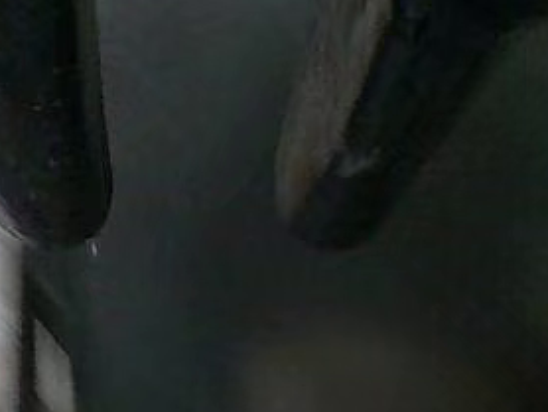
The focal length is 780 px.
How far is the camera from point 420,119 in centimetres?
7.5

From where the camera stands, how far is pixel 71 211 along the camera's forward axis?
0.283 feet

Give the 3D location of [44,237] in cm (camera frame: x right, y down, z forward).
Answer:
(-2.7, 0.4, 9.1)

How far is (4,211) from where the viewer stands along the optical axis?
3.34 inches

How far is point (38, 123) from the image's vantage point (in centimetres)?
6.8

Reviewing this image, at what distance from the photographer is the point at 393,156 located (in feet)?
0.260

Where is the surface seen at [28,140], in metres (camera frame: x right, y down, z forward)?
(-0.022, -0.006, 0.069)

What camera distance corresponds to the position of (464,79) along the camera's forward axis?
71 millimetres

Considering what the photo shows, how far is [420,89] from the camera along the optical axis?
0.235ft

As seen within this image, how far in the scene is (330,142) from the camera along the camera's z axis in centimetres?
8.2

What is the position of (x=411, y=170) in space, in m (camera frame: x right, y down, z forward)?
(0.014, -0.003, 0.084)

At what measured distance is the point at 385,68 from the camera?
0.070m
